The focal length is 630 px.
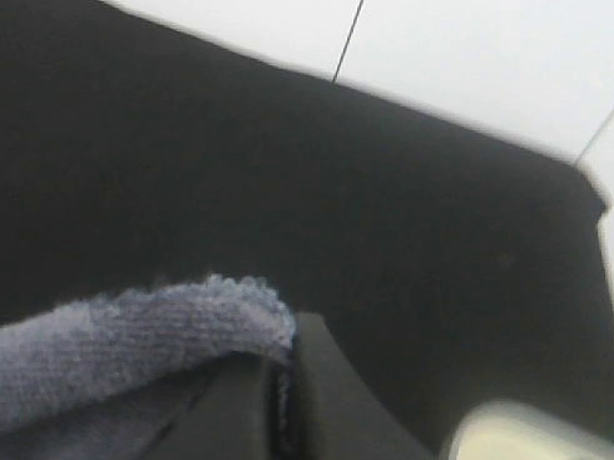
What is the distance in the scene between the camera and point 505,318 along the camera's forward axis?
672 millimetres

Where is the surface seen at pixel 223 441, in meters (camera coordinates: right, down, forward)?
(-0.010, 0.025, 0.076)

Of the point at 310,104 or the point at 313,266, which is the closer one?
the point at 313,266

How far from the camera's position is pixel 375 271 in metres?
0.665

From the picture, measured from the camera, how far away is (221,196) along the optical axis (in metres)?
0.679

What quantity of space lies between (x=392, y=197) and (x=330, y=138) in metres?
0.112

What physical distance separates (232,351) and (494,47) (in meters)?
0.692

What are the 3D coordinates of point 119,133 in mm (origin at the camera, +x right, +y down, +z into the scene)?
(-213, -110, 702)

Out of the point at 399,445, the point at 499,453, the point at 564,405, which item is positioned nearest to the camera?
the point at 399,445

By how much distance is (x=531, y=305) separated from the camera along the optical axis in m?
0.695

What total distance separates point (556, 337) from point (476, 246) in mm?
126

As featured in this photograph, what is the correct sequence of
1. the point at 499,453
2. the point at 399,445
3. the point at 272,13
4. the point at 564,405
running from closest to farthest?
1. the point at 399,445
2. the point at 499,453
3. the point at 564,405
4. the point at 272,13

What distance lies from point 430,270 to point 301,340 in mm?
598

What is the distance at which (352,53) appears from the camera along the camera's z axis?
0.771 m

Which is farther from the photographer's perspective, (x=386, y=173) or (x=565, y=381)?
(x=386, y=173)

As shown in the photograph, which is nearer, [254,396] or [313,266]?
[254,396]

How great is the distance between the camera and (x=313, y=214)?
2.283ft

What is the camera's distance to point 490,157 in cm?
84.3

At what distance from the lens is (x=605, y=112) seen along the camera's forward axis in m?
0.727

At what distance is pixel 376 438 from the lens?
78mm

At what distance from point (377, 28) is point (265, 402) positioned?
708 millimetres

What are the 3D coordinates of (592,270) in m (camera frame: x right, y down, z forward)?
(0.331, 0.046, 0.754)

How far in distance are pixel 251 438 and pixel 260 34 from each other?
2.523 feet
